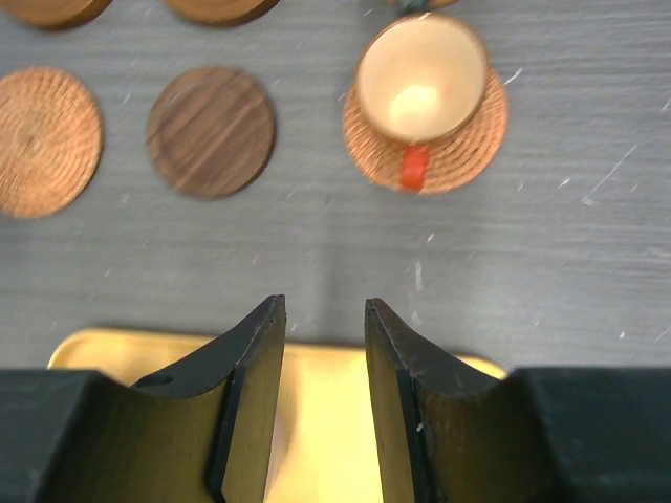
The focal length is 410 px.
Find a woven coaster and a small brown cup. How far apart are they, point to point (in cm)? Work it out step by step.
Woven coaster: at (49, 117), depth ≈ 28.8 cm
Small brown cup: at (420, 81), depth ≈ 20.8 cm
Difference in the image plane ≈ 24.5 cm
Depth difference = 28.8 − 20.8 = 8.0 cm
Total distance = √(difference in the image plane² + depth difference²) = √(24.5² + 8.0²) = 25.8 cm
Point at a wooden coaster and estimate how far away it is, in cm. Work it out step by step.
Location: (211, 130)
Edges: (211, 67), (211, 197)
Size in pixels = 197 − 67 = 130 px
Real size ≈ 8.7 cm
Depth = focal length × real size ÷ size in pixels = 410 × 8.7 ÷ 130 = 27.4 cm
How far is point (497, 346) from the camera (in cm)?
24.8
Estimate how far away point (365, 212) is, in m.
0.262
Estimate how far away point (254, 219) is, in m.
0.271
